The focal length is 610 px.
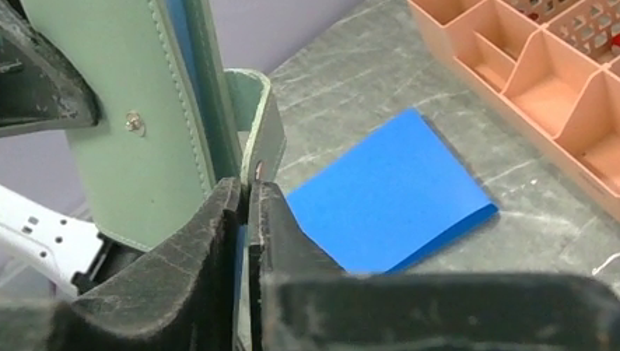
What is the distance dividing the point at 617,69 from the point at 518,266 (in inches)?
7.59

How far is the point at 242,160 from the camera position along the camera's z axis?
16.8 centimetres

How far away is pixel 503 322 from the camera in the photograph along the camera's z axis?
0.111 feet

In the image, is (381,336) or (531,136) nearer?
(381,336)

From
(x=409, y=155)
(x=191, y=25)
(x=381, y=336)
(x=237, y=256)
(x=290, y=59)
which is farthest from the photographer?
(x=290, y=59)

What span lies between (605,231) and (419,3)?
320mm

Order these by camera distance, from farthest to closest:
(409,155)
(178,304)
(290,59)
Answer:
(290,59), (409,155), (178,304)

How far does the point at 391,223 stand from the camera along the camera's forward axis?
0.62 meters

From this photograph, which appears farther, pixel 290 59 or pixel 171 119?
pixel 290 59

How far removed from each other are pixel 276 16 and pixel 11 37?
2.230 feet

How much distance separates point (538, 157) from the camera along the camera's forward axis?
61.3cm

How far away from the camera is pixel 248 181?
0.538 ft

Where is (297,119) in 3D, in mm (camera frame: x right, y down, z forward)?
(-18, -74, 791)

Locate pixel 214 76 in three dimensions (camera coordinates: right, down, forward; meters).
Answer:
(-0.027, -0.028, 0.168)

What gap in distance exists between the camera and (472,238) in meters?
0.59

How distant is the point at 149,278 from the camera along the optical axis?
0.09 m

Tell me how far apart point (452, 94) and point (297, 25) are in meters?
0.28

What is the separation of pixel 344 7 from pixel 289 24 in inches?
3.77

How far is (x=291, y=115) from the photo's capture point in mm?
801

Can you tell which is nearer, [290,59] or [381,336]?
[381,336]

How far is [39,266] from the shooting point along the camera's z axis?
0.55 m

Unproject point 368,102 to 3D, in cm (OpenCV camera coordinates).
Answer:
(7.2, -9.1, 75.5)

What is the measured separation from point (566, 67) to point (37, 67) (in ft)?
1.72
